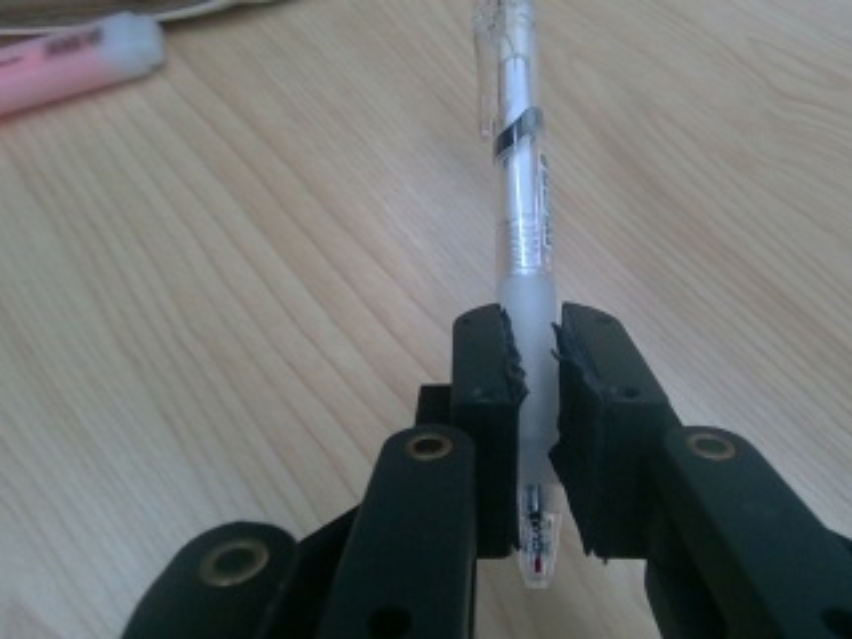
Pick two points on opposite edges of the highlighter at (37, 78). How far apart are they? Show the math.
True size ≈ 2.4 cm
Opposite edges: (26, 40), (44, 101)
Size in pixels = √((44 − 26)² + (101 − 40)²) = 64 px
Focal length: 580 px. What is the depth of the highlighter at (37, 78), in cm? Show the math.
Distance from the camera = focal length × true size ÷ size in pixels = 580 × 2.4 ÷ 64 = 21.8 cm
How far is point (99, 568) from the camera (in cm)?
15.0
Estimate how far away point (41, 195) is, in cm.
20.7
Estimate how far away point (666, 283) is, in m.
0.166
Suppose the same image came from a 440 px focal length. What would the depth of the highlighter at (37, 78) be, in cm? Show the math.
Distance from the camera = focal length × true size ÷ size in pixels = 440 × 2.4 ÷ 64 = 16.5 cm
